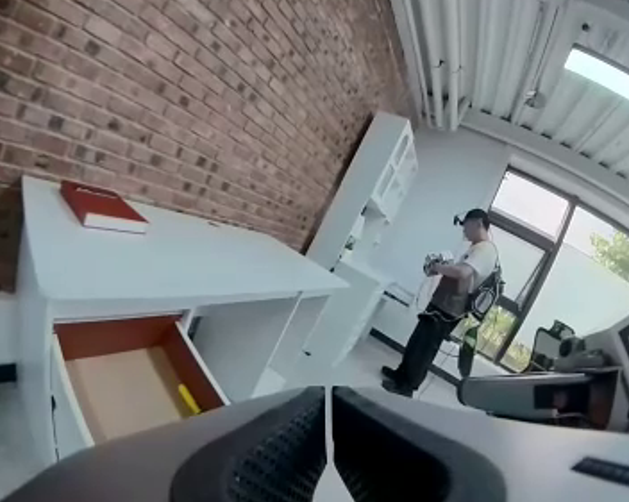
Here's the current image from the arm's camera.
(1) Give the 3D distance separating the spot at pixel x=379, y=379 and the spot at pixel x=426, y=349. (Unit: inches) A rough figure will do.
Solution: 18 inches
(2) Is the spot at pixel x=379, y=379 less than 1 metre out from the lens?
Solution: No
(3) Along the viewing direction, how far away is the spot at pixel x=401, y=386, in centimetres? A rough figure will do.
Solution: 199 centimetres
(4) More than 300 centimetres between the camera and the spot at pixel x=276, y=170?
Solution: No
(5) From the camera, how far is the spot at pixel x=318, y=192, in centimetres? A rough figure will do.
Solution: 193 centimetres
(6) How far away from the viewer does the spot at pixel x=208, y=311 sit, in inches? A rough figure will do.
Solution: 51 inches
